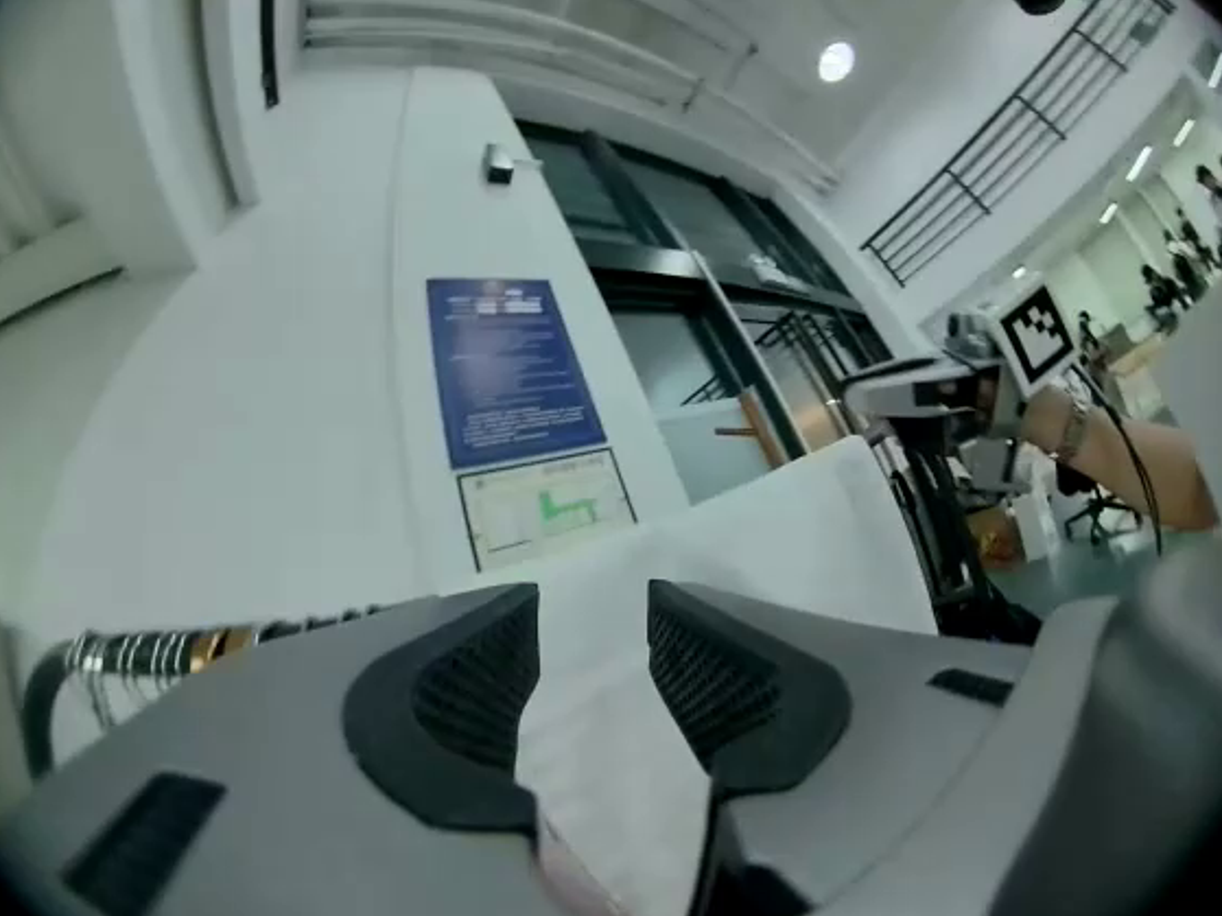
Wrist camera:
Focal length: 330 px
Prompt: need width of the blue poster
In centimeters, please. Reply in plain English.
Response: The span of the blue poster from edge to edge is 28.5 cm.

